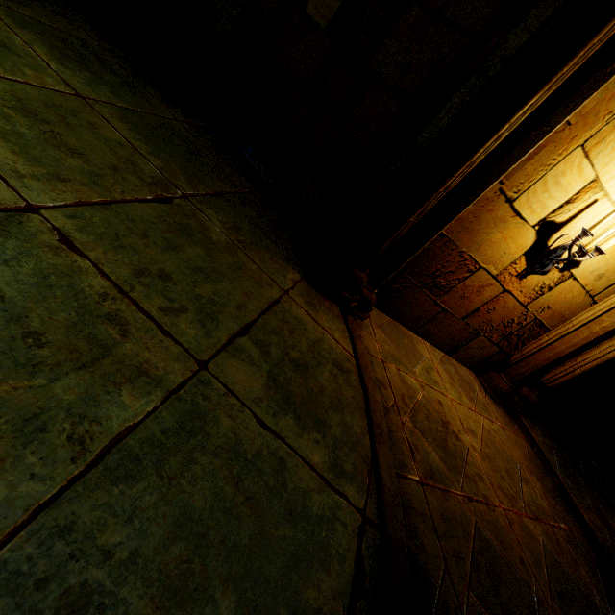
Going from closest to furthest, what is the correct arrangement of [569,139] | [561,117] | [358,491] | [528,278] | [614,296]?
[358,491]
[561,117]
[569,139]
[528,278]
[614,296]

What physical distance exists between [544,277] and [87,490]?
14.8ft

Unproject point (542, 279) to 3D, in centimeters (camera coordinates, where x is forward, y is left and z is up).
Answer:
(366, -280, 34)

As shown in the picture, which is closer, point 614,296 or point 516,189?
point 516,189

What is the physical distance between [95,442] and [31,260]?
33.3 inches

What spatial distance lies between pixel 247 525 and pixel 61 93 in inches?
122

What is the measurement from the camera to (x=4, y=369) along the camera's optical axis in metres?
1.02

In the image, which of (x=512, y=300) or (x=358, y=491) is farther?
(x=512, y=300)

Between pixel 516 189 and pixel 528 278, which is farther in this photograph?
pixel 528 278

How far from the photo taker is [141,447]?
3.70 ft

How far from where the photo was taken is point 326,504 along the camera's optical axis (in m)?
1.48

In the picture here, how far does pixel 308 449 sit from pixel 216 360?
0.67 metres

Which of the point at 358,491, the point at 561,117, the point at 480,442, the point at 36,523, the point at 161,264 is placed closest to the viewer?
the point at 36,523

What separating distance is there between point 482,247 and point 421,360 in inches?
56.5

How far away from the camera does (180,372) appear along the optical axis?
4.69 feet

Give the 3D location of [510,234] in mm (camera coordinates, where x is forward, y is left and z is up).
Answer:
(3254, -2151, 768)

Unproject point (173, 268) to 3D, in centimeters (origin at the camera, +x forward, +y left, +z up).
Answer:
(185, 81, 23)

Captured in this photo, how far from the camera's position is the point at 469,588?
5.94 feet

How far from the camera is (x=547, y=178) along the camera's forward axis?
289 cm

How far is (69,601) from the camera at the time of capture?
80 centimetres

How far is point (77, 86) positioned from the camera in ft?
8.18

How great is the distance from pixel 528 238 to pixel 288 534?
359cm

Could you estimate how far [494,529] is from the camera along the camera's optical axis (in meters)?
2.37
